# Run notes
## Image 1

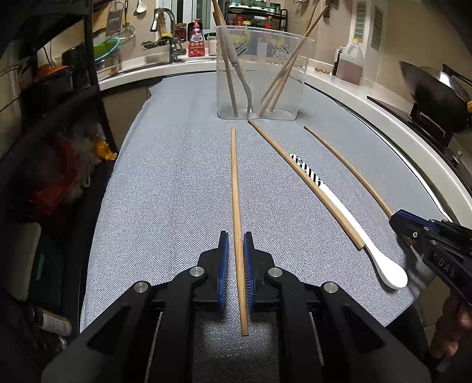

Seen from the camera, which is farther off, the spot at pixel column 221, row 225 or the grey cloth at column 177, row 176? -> The grey cloth at column 177, row 176.
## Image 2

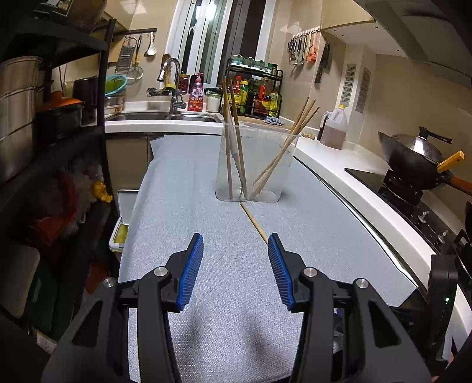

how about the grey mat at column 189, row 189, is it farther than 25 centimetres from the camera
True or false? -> True.
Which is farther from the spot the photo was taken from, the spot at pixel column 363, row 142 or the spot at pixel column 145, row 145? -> The spot at pixel column 363, row 142.
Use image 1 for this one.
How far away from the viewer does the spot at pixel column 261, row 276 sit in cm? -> 7.7 centimetres.
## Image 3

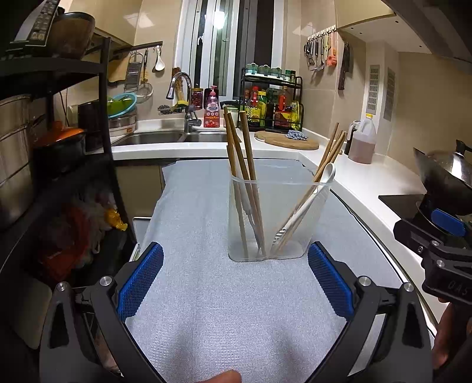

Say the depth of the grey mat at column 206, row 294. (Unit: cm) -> 23.1 centimetres.
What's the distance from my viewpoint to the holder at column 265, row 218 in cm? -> 25.7 centimetres.
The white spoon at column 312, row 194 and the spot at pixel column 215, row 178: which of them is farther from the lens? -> The spot at pixel column 215, row 178.
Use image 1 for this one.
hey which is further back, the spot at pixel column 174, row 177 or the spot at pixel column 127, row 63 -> The spot at pixel column 127, row 63.
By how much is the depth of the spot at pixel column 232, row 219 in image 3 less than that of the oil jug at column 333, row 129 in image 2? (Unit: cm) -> 56.7 centimetres.
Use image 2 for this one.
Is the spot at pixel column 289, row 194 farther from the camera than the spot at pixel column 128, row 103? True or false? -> False.
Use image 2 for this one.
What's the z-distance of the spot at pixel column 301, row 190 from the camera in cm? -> 46.5 centimetres.
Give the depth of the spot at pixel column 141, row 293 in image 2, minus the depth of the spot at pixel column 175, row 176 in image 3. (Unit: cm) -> -50.8 centimetres.
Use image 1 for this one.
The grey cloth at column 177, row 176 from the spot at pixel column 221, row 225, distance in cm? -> 7.3 centimetres.
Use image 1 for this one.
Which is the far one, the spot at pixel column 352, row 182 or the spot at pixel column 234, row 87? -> The spot at pixel column 234, row 87.
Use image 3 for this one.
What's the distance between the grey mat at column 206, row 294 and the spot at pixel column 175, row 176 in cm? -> 42.0 centimetres.
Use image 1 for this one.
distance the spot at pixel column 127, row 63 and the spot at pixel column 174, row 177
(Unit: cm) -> 129.9 centimetres.
